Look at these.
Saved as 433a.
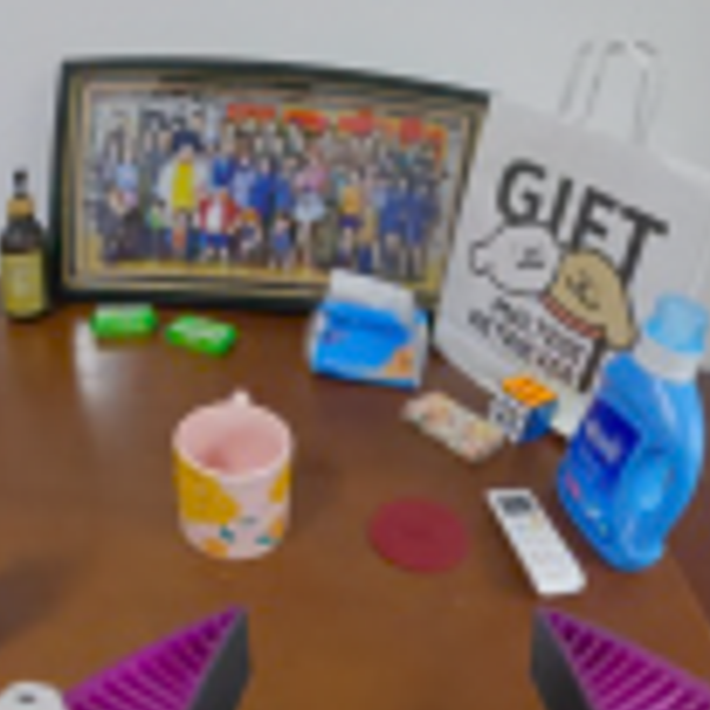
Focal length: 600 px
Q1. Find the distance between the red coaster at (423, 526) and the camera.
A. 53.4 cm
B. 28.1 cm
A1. A

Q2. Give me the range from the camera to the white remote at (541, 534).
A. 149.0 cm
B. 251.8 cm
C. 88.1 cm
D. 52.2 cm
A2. D

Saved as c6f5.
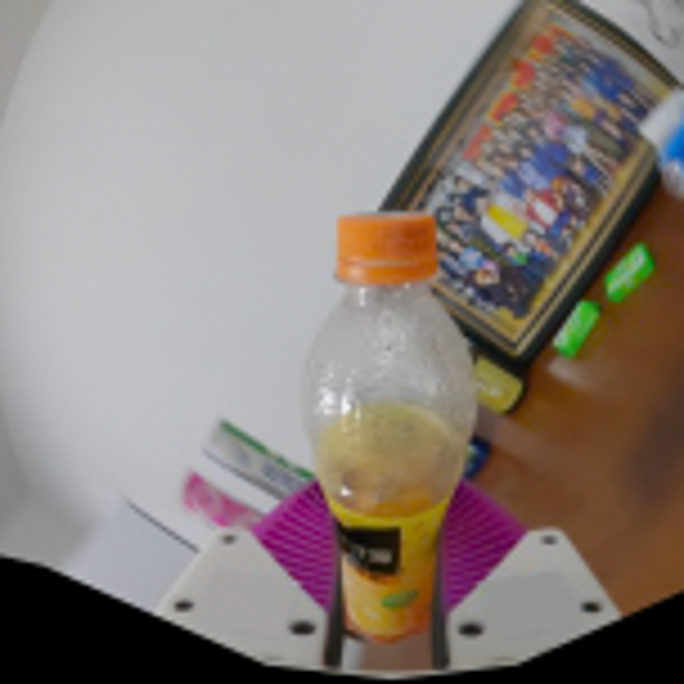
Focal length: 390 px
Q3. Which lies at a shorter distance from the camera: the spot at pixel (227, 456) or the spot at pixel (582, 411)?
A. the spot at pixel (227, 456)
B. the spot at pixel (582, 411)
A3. B

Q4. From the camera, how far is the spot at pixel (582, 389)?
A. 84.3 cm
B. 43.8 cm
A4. B

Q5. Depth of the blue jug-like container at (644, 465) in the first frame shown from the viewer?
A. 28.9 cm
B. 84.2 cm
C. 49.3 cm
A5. C

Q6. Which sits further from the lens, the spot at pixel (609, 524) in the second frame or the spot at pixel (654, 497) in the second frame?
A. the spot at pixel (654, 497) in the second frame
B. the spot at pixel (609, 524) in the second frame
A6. B

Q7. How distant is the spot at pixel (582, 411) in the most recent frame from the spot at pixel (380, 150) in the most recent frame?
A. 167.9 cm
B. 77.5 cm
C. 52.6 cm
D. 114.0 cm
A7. C

